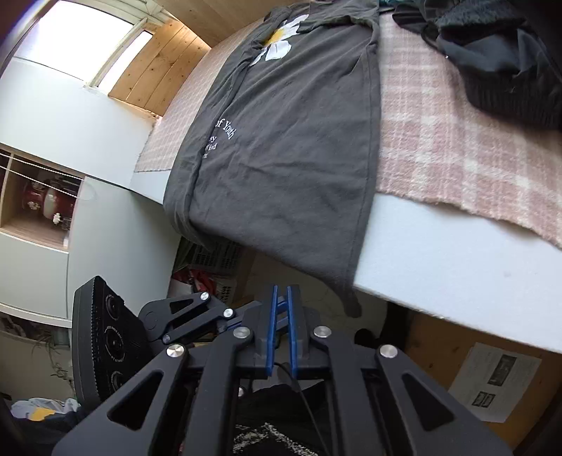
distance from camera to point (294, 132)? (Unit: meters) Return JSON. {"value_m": 0.197}
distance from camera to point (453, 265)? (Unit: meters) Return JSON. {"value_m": 0.103}
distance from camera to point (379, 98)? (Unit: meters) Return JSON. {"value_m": 0.150}
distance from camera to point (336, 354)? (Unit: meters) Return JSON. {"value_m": 0.066}
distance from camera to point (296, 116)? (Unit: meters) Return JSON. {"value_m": 0.199}
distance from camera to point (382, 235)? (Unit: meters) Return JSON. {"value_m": 0.137}
